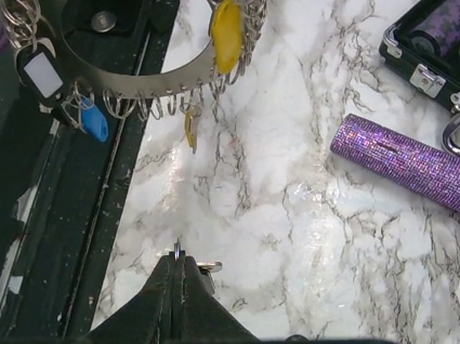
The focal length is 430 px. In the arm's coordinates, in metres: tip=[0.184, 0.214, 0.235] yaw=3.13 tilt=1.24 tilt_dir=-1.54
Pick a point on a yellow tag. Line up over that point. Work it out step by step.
Yellow tag: at (227, 28)
Going straight down, the gripper lands at: (215, 327)
Offset right in the picture: about 0.021 m
Offset up in the picture: about 0.129 m
Picture right, in the arm's axes = (cos(yaw), sin(yaw)) = (cos(3.13), sin(3.13)) = (-1.000, 0.012)
Picture up, in the arm's axes = (-sin(yaw), cos(yaw)) = (-0.012, -1.000)
Move = offset right * picture right + offset up * picture up = 0.021 * (-1.000, 0.012) + 0.129 * (-0.012, -1.000) = (-0.023, -0.129) m
Target = tip + move = (0.184, 0.214) + (-0.023, -0.129) = (0.161, 0.085) m
Length of the move = sqrt((-0.023)^2 + (-0.129)^2) = 0.131 m
Lined up before moving (within 0.02 m)? 0.131 >= 0.02, so no
